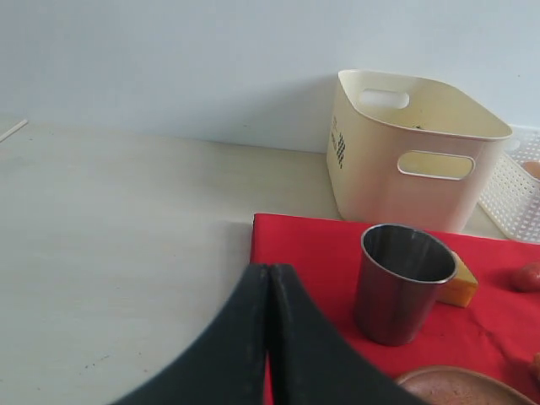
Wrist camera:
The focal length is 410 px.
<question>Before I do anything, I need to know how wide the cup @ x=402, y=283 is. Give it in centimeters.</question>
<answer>6.3 cm.</answer>
